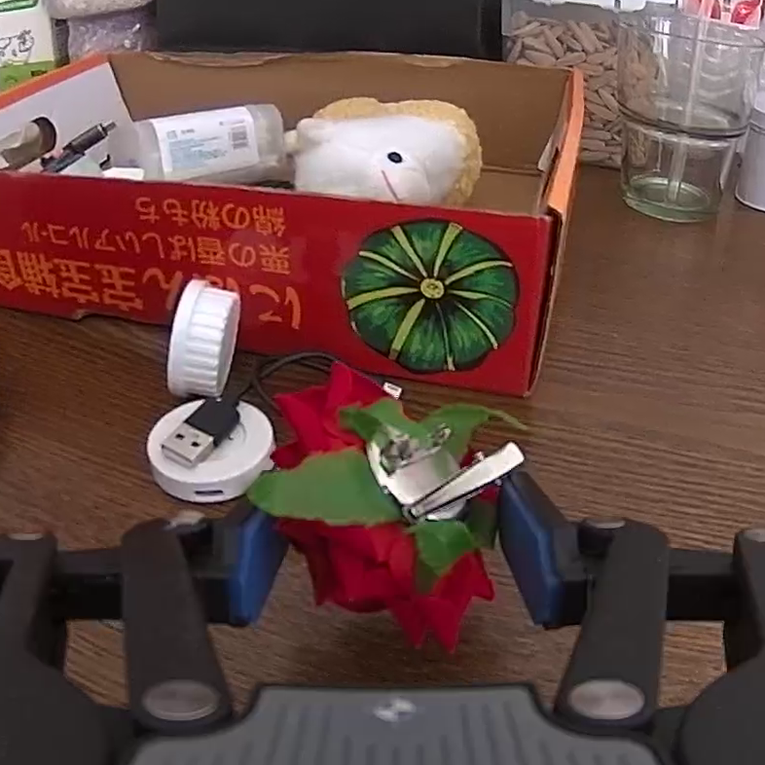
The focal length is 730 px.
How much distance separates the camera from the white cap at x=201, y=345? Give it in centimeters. Roughly 23.2 centimeters.
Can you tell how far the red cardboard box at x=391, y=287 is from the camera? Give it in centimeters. About 24.3 centimeters from the camera.
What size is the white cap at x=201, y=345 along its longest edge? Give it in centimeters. My estimate is 3.8 centimeters.
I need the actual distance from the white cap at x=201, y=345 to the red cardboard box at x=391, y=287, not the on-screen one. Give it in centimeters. 6.6 centimeters
